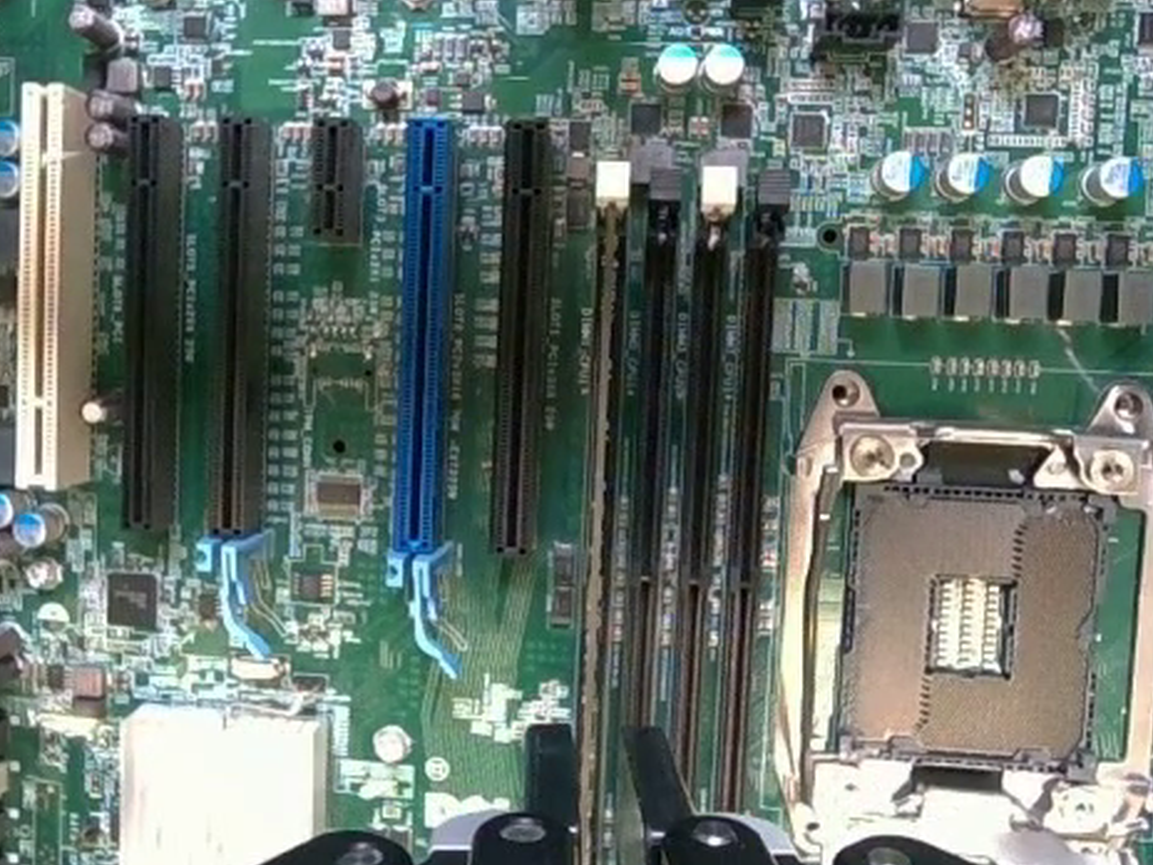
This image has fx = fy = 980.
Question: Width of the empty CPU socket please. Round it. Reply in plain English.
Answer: Probably around 5 cm.

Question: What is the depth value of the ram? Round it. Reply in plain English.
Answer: 21 cm.

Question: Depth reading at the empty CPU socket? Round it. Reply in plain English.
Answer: The empty CPU socket sits about 20 cm away.

